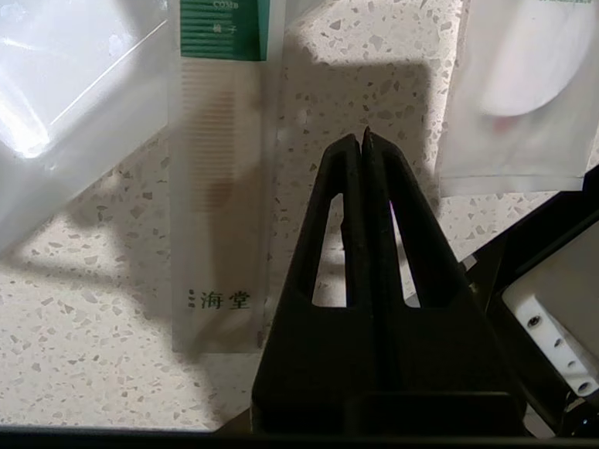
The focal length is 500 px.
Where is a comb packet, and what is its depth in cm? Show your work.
Location: (222, 124)
Opposite edges: (168, 124), (276, 124)
Span in the image = 276 - 168 = 108 px
Physical span ≈ 3.8 cm
Depth = focal length · physical span / span in the image = 500 · 3.8 / 108 = 17.6 cm
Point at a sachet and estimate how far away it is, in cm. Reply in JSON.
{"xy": [539, 63], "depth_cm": 18.0}
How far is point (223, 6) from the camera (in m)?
0.161
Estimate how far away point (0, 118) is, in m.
0.280
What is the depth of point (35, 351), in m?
0.204
